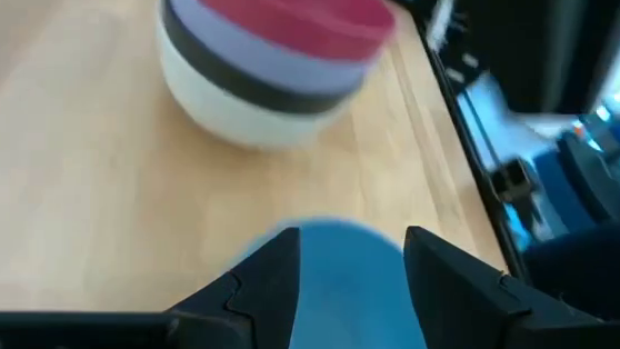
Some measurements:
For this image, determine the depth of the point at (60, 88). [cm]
25.3 cm
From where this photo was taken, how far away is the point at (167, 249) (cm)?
22.8 cm
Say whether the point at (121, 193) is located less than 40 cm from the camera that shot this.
yes
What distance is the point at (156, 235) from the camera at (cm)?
23.0 cm
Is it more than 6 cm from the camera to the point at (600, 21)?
yes
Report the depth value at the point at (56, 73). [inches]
10.1 in
